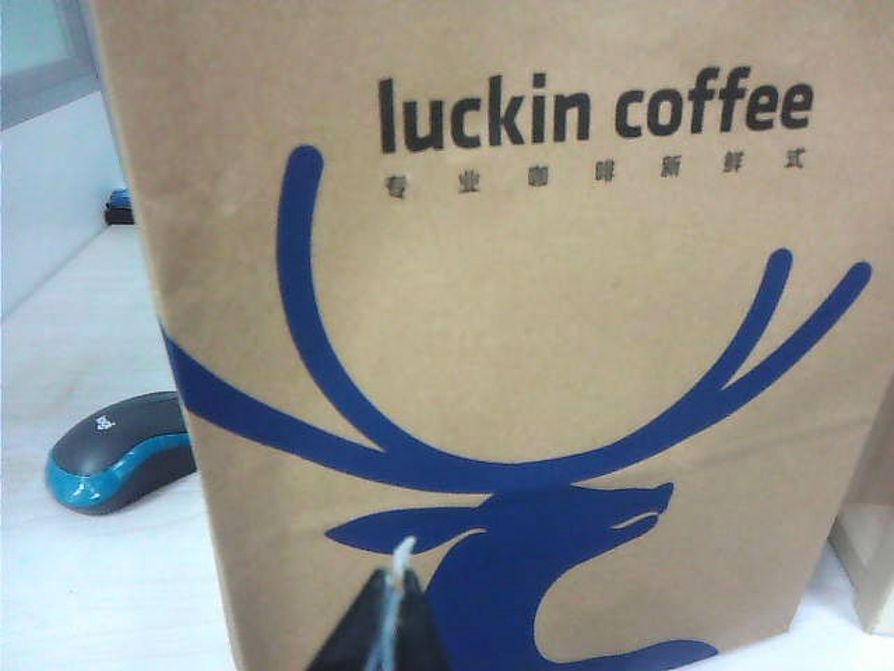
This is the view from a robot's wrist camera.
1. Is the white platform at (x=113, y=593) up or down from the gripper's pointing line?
down
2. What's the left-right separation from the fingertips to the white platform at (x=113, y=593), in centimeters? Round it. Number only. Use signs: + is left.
+15
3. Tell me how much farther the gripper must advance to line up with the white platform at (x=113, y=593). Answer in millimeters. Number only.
130
